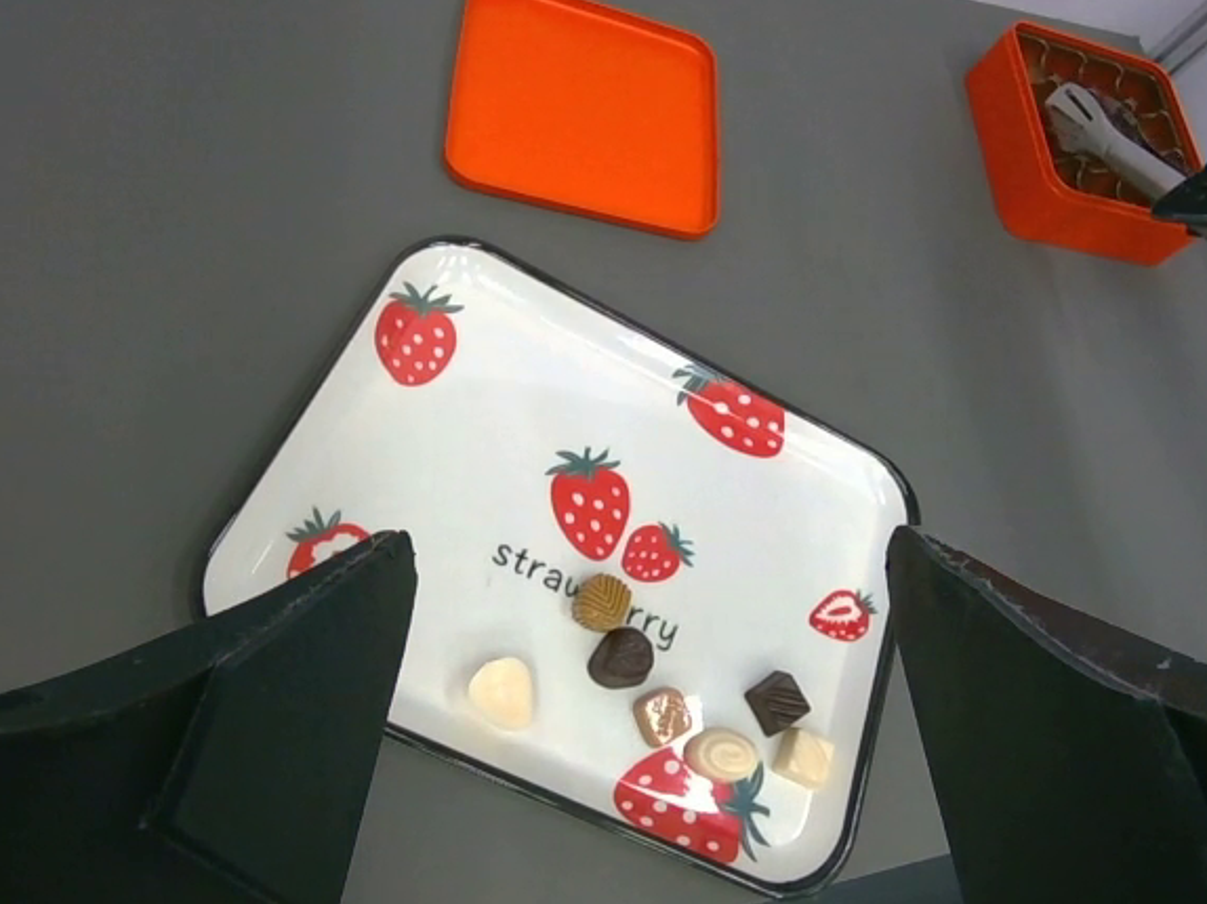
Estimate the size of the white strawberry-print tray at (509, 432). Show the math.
True size ≈ 35.1 cm
Opposite edges: (300, 416), (878, 722)
Size in the image = √((878 - 300)² + (722 - 416)²) = 654 px
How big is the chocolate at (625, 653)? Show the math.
True size ≈ 3.3 cm
Opposite edges: (607, 689), (637, 630)
Size in the image = √((637 - 607)² + (689 - 630)²) = 66 px
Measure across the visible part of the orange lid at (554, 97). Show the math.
True size ≈ 18.9 cm
Opposite edges: (454, 74), (718, 136)
Size in the image = √((718 - 454)² + (136 - 74)²) = 271 px
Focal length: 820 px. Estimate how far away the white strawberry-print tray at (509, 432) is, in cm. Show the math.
Distance from the camera = focal length · true size / size in the image = 820 · 35.1 / 654 = 44.0 cm
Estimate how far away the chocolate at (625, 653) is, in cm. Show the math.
Distance from the camera = focal length · true size / size in the image = 820 · 3.3 / 66 = 41.0 cm
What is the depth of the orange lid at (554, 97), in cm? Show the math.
Distance from the camera = focal length · true size / size in the image = 820 · 18.9 / 271 = 57.2 cm
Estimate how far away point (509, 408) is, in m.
0.463
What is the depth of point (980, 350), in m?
0.610
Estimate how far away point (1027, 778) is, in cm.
9.4
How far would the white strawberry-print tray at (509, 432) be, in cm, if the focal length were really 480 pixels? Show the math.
Distance from the camera = focal length · true size / size in the image = 480 · 35.1 / 654 = 25.8 cm
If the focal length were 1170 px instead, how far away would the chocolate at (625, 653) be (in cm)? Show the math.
Distance from the camera = focal length · true size / size in the image = 1170 · 3.3 / 66 = 58.5 cm
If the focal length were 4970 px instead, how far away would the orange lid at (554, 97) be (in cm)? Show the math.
Distance from the camera = focal length · true size / size in the image = 4970 · 18.9 / 271 = 346.6 cm
